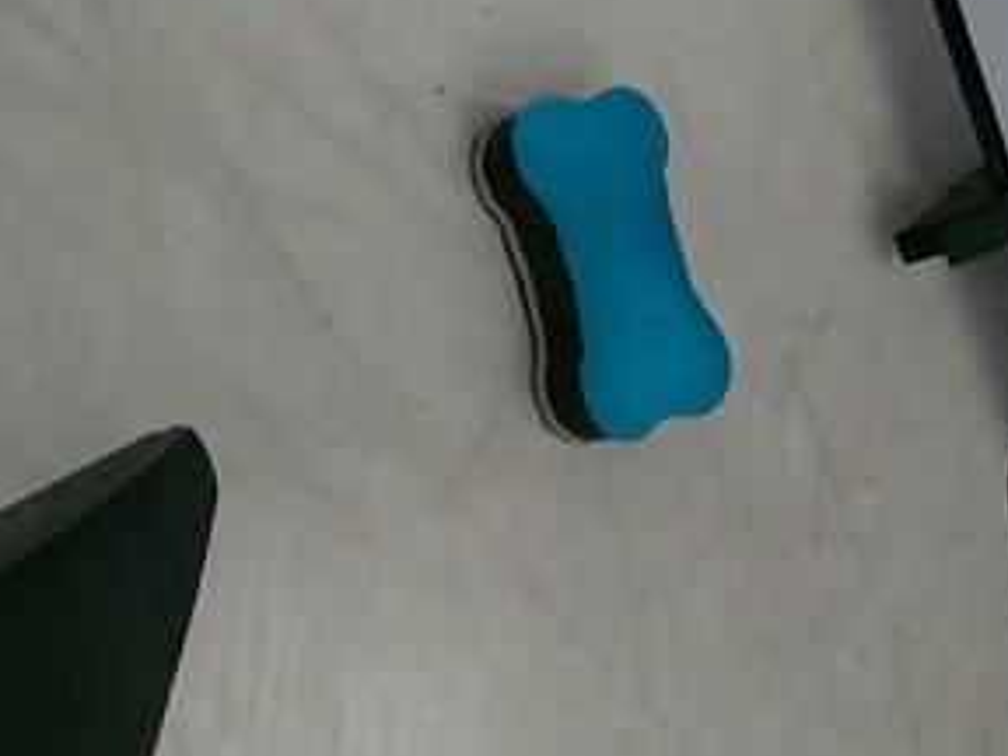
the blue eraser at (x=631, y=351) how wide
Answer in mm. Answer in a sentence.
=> It measures about 36 millimeters.
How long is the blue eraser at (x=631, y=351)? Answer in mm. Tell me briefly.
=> Best guess, 72 millimeters.
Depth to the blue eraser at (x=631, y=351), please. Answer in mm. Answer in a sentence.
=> I'd estimate 284 millimeters.
